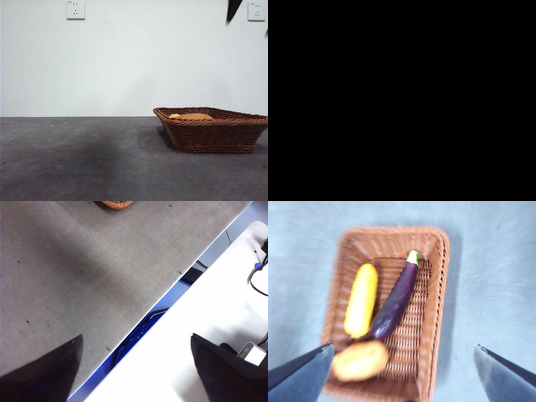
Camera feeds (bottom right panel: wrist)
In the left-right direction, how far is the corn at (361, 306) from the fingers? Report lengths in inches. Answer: Best guess: 3 inches left.
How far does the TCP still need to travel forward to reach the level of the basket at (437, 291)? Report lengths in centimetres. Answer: Roughly 18 centimetres ahead of the tips.
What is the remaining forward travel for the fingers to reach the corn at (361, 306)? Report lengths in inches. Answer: About 8 inches, forward only.
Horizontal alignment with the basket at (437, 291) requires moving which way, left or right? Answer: The answer is right.
